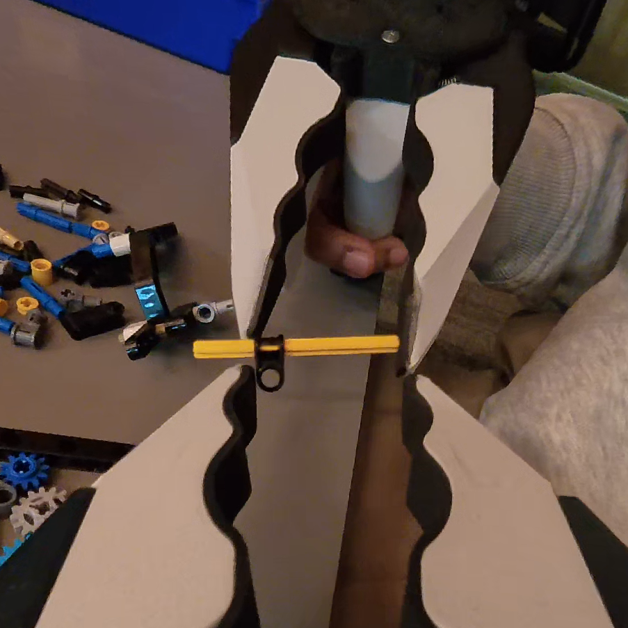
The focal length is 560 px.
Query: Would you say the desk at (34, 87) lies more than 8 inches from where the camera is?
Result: yes
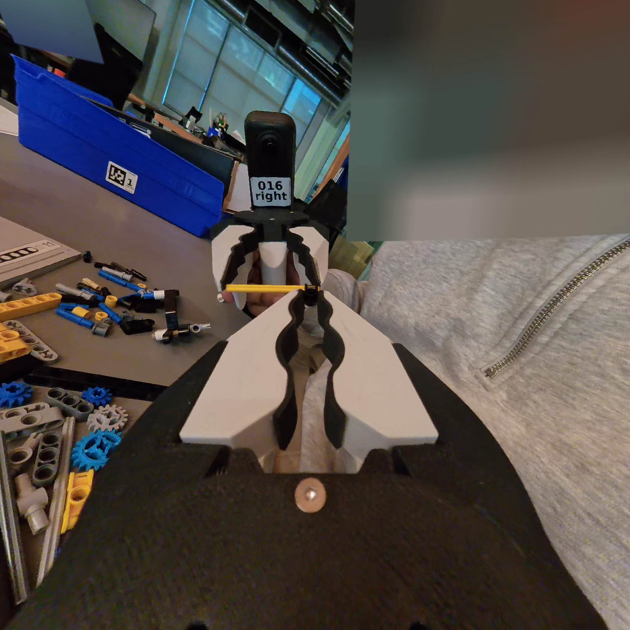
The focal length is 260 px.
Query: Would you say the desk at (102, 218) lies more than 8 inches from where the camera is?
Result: yes
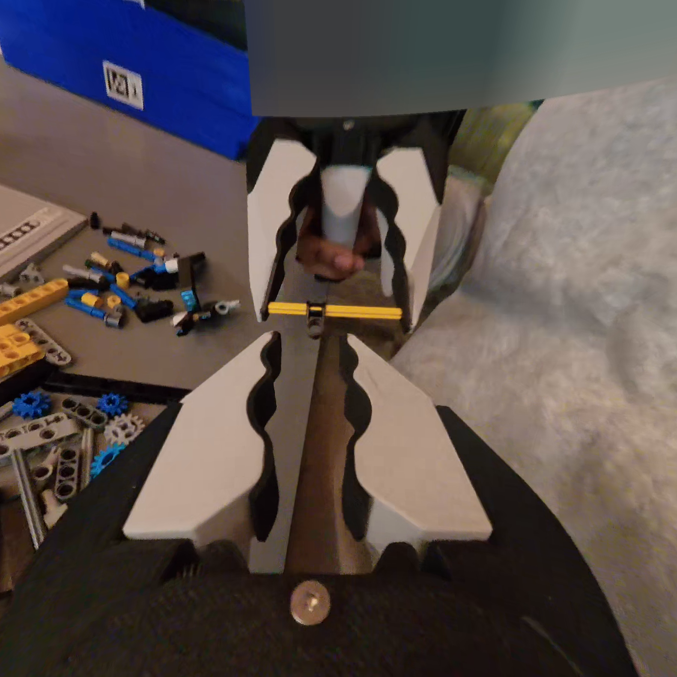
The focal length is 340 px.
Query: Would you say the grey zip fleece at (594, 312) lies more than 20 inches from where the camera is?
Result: no
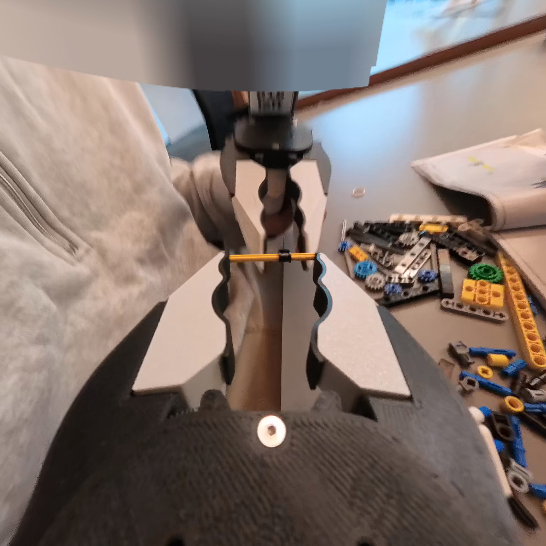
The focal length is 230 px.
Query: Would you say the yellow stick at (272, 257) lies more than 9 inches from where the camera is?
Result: no
